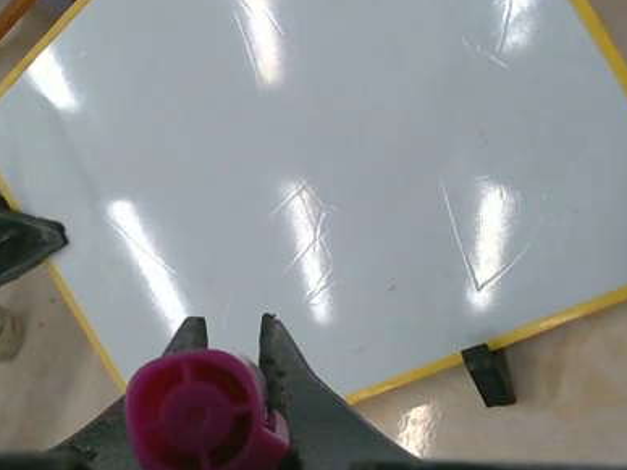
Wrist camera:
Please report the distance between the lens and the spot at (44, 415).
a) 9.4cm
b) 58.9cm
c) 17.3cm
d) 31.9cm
b)

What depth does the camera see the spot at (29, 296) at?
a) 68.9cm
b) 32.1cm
a)

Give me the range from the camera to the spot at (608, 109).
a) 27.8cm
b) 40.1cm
a)

